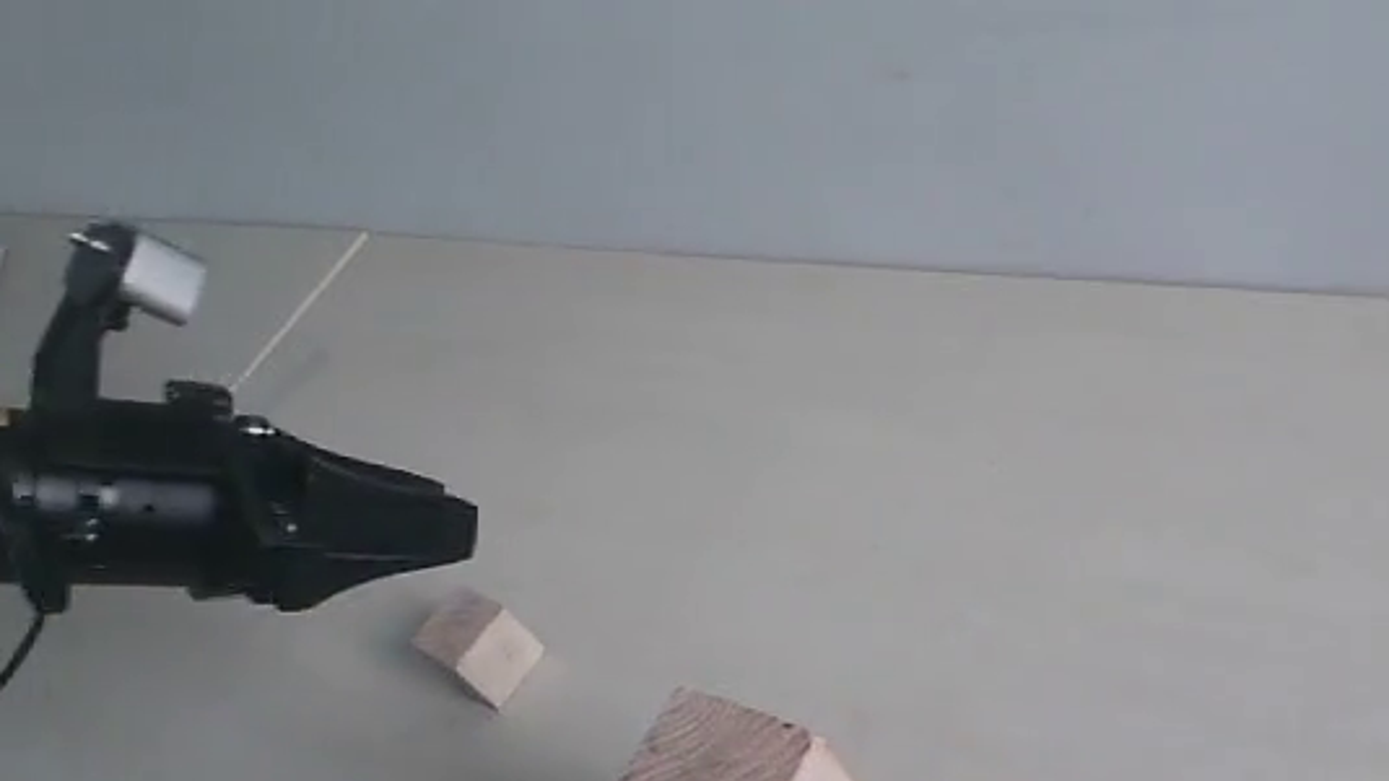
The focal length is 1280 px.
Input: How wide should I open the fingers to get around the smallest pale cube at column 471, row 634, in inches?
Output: 1.5 in
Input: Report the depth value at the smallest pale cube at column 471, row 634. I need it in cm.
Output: 63.4 cm
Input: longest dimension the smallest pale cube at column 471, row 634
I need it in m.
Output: 0.055 m
